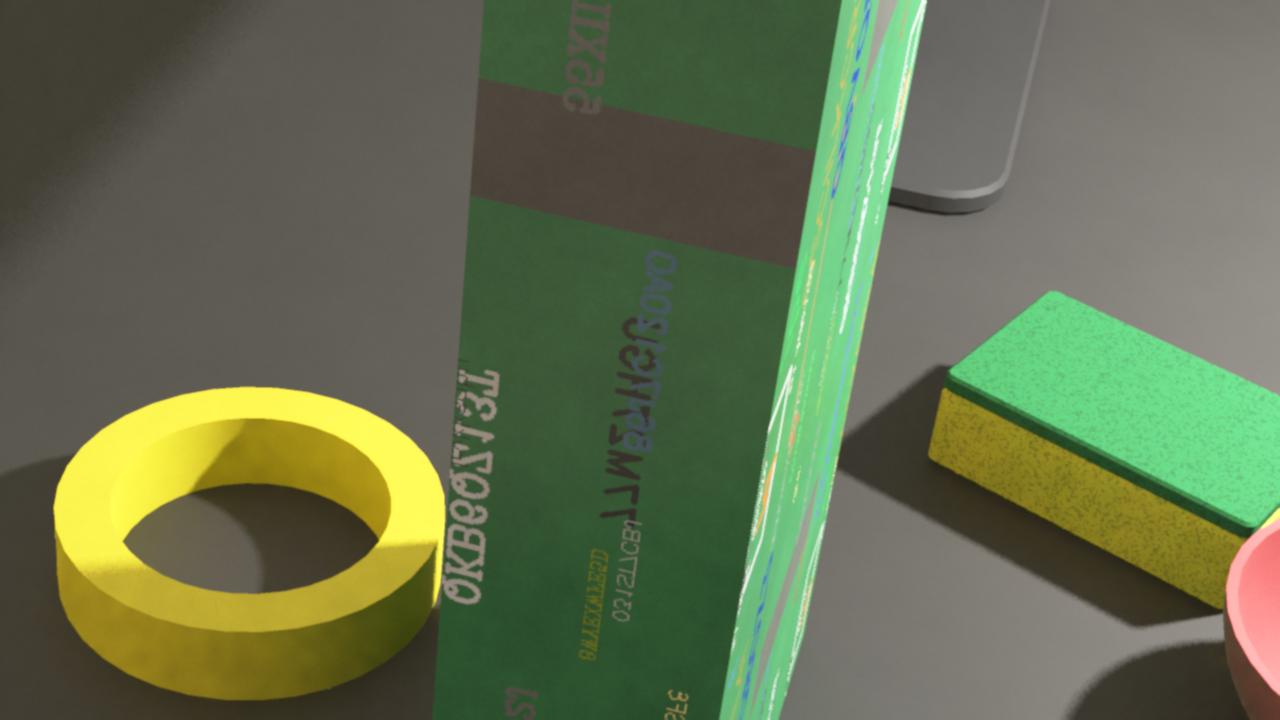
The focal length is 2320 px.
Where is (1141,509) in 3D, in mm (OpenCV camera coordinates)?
(146, 44, 676)

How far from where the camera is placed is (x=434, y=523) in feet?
2.081

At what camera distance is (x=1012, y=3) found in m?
0.970

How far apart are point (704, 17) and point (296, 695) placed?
31.4 cm

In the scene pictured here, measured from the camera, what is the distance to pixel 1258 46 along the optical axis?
0.984 m

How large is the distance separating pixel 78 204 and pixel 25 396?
110 millimetres

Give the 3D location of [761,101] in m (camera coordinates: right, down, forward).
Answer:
(0.018, -0.039, 0.350)

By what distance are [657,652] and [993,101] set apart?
52.2cm

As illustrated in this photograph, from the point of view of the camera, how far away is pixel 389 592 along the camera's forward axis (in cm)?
60.9

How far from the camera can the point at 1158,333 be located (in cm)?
79.4

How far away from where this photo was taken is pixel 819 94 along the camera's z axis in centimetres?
34.7

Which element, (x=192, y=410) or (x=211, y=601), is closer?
(x=211, y=601)

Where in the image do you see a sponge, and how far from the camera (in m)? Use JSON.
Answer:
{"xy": [1116, 440], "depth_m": 0.682}

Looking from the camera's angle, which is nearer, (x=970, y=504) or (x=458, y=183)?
(x=970, y=504)

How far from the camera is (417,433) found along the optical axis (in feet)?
2.314

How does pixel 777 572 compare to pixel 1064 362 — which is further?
pixel 1064 362

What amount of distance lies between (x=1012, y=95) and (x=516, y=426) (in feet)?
1.791

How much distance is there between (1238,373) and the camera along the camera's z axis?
77.9cm
